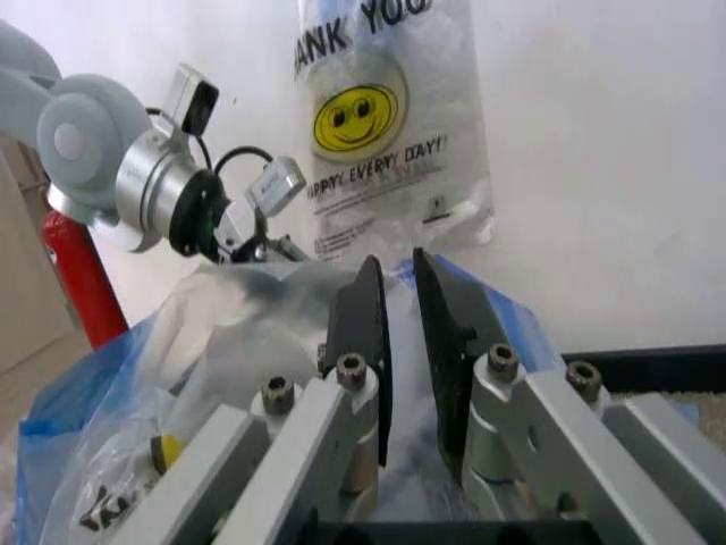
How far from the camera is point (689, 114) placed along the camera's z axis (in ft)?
1.290

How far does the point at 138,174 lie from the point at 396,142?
31.4 centimetres

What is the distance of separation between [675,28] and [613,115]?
0.076 metres

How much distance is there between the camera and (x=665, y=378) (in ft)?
1.557

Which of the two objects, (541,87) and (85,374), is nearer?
(85,374)

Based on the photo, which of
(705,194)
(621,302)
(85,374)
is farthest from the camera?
(621,302)

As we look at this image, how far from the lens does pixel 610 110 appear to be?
41.9cm

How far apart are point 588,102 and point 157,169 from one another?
46.8 cm

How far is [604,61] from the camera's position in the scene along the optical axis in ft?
1.336

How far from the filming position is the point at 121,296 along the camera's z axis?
910 mm

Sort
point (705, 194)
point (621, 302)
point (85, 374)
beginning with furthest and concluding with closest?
point (621, 302) → point (705, 194) → point (85, 374)

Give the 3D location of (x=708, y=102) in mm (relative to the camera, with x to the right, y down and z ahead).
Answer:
(368, -138, 385)

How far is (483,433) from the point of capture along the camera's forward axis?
0.298 ft

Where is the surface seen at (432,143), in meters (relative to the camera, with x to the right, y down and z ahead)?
(0.098, -0.135, 0.497)

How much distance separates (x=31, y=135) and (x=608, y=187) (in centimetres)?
61.3

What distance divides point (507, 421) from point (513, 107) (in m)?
0.443

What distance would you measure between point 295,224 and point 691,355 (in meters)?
0.578

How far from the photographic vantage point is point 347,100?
1.629 ft

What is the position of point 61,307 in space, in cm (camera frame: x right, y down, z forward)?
(-169.5, 13.1, 205.8)

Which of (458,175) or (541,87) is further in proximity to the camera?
(458,175)

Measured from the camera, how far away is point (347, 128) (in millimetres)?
508

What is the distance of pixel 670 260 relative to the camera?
441 millimetres

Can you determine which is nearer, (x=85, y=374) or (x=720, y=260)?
(x=85, y=374)
